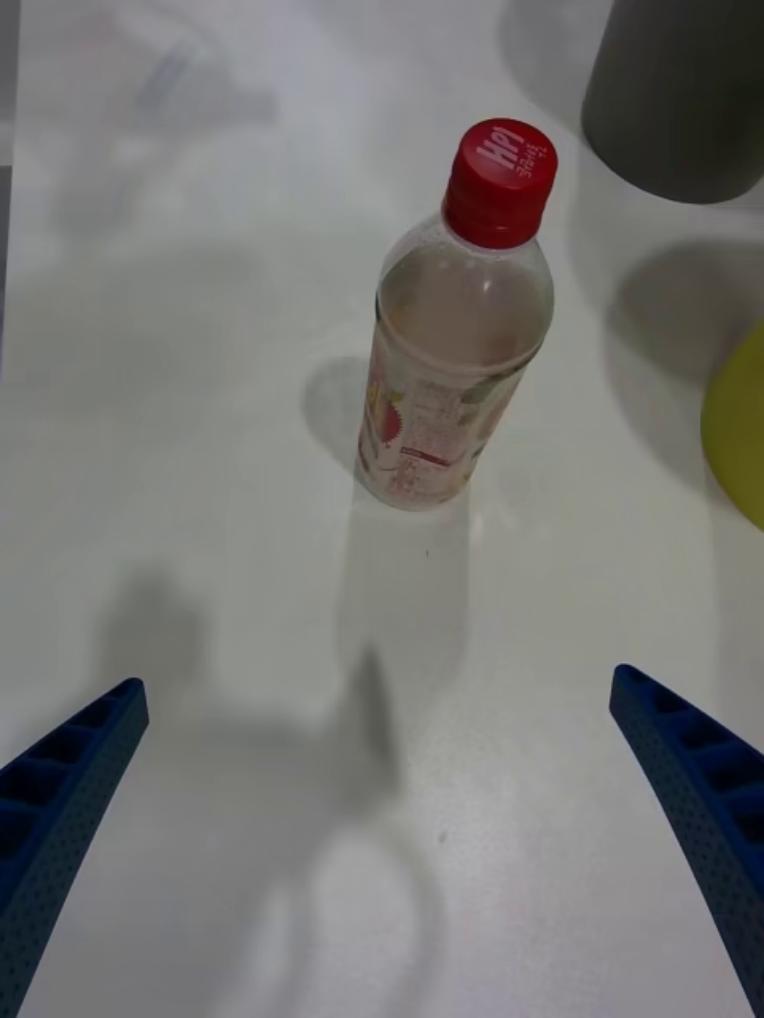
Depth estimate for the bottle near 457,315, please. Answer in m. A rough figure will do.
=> 0.21
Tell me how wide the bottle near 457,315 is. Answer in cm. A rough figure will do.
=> 6
